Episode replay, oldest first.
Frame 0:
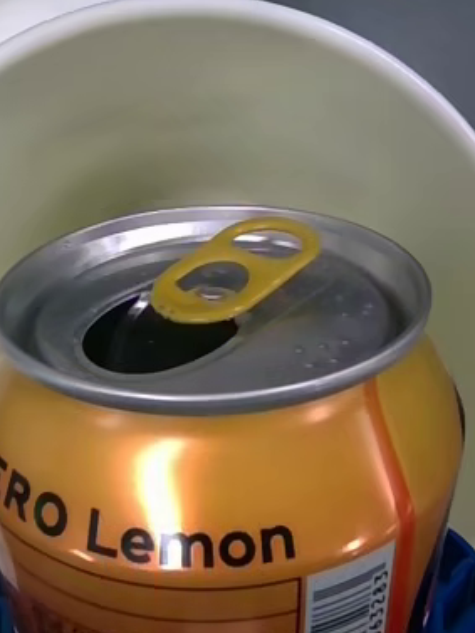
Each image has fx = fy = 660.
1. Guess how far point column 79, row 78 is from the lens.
197mm
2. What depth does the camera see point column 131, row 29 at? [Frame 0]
180mm
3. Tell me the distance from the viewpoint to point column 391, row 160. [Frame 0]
222mm
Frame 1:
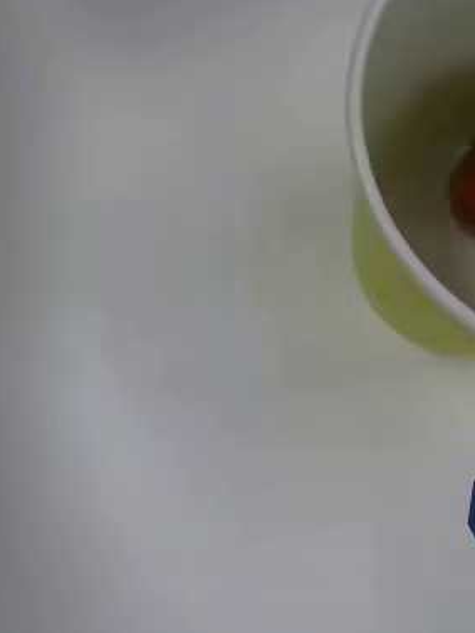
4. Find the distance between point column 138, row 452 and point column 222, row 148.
230mm
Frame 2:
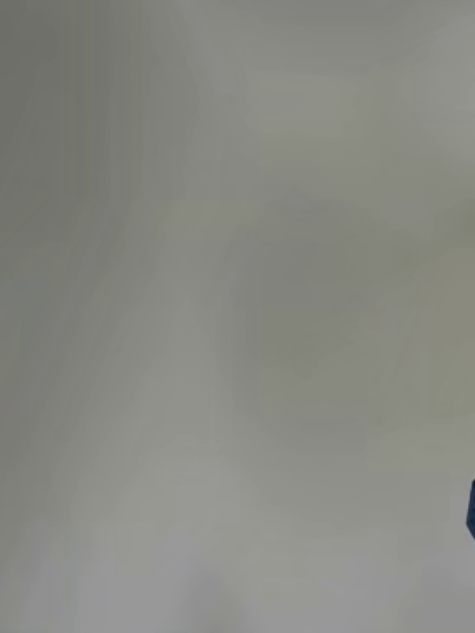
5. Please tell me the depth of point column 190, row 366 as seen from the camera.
341mm
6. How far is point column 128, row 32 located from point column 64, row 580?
328mm
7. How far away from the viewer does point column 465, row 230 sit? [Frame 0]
213mm
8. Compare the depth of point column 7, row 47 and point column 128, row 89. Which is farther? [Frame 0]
point column 128, row 89
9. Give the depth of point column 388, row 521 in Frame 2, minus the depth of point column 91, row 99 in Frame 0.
112mm
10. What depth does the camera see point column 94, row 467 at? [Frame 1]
457mm
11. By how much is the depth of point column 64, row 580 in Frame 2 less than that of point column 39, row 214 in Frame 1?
190mm
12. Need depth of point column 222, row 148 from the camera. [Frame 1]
493mm
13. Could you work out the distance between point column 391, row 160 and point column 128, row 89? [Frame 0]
91mm
